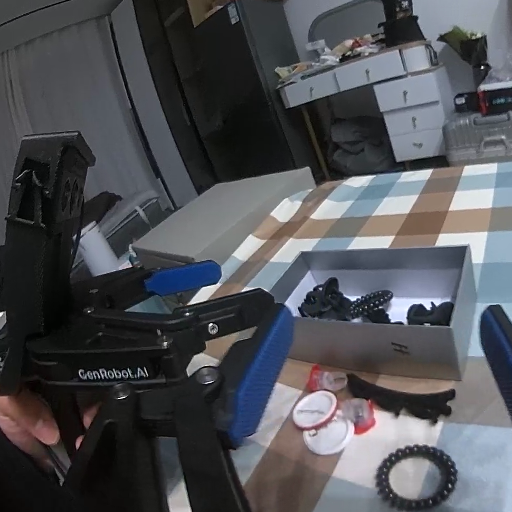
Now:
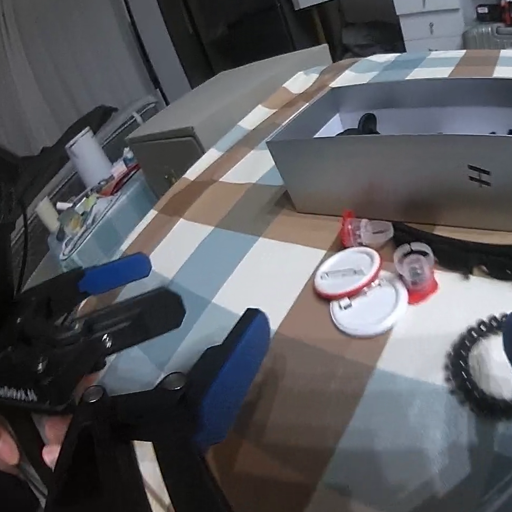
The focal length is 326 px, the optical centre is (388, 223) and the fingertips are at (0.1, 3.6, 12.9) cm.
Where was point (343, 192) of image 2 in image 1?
[312, 350]
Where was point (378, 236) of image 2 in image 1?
[336, 384]
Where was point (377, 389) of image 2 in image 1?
[331, 490]
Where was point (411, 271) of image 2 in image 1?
[355, 414]
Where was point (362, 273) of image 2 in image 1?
[324, 413]
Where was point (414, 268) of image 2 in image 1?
[358, 412]
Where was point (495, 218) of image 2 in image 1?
[421, 369]
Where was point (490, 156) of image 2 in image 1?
[407, 337]
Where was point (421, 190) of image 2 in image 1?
[365, 354]
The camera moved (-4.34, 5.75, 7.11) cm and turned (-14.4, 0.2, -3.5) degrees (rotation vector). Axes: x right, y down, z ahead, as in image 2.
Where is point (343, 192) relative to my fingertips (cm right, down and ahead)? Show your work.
Same point in image 1: (312, 350)
Lens distortion: too large to triangulate
Estimated depth ≈ 21.2 cm
Right of the camera = (x - centre x) * depth / focal length = (343 - 388) * 21.2 / 326 = -2.9 cm
Down from the camera = (y - centre y) * depth / focal length = (192 - 223) * 21.2 / 326 = -2.0 cm
Offset = (right, down, depth) - fingertips = (-2.9, -2.0, 21.2) - (0.1, 3.6, 12.9) = (-3.0, -5.6, 8.3) cm
Is that point where the fingertips would close? no
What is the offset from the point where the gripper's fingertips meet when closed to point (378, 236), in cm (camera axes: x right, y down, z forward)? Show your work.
Same point in image 1: (336, 384)
Lens distortion: too large to triangulate
Estimated depth ≈ 19.3 cm
Right of the camera = (x - centre x) * depth / focal length = (378 - 388) * 19.3 / 326 = -0.6 cm
Down from the camera = (y - centre y) * depth / focal length = (236 - 223) * 19.3 / 326 = 0.8 cm
Offset = (right, down, depth) - fingertips = (-0.6, 0.8, 19.3) - (0.1, 3.6, 12.9) = (-0.7, -2.8, 6.4) cm
Is that point where the fingertips would close? no
